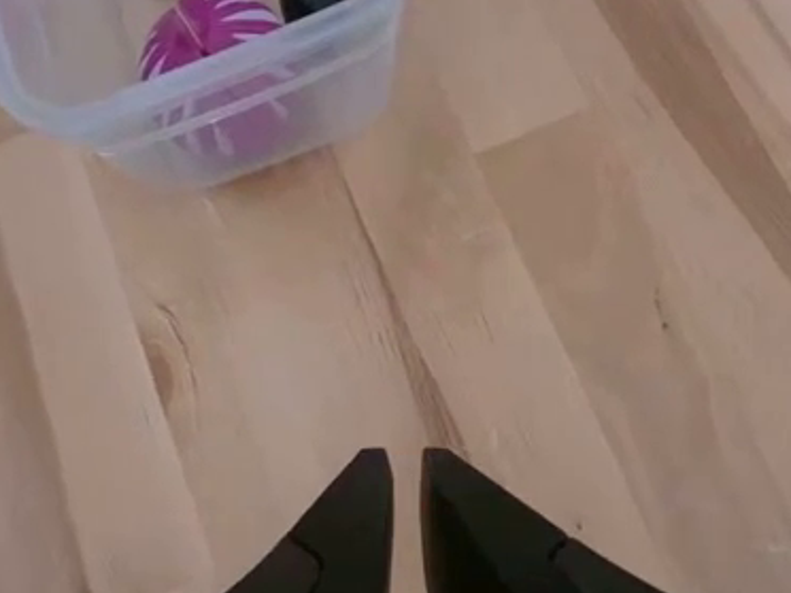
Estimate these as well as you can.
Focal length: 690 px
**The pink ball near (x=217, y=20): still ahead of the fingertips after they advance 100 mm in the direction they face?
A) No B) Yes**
B)

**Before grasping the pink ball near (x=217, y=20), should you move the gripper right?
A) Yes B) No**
B)

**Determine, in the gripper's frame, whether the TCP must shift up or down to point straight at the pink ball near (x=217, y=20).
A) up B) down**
A)

